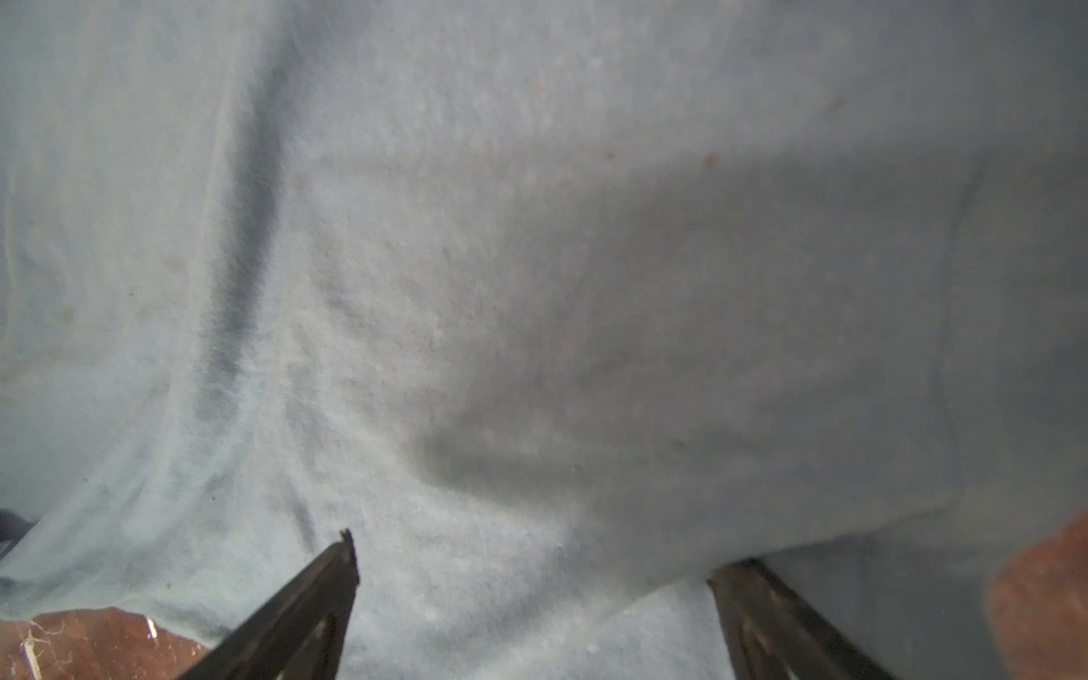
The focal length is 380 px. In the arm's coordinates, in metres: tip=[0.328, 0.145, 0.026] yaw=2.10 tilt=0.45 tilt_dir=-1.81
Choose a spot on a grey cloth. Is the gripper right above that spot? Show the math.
Grey cloth: pixel (598, 296)
Going straight down, the gripper lands at: (544, 522)
Gap right in the image ≈ 0.014 m
Gap up in the image ≈ 0.060 m
Image right, in the arm's axes = (cos(yaw), sin(yaw)) = (cos(2.10), sin(2.10)) = (-0.505, 0.863)
Image up, in the arm's axes = (-sin(yaw), cos(yaw)) = (-0.863, -0.505)
Move = gap right * image right + gap up * image up = 0.014 * (-0.505, 0.863) + 0.060 * (-0.863, -0.505) = (-0.059, -0.018) m
Target = tip + move = (0.328, 0.145) + (-0.059, -0.018) = (0.269, 0.127) m
Distance to move = sqrt((-0.059)^2 + (-0.018)^2) = 0.062 m
Lined up (within 0.02 m)? 0.062 >= 0.02, so no
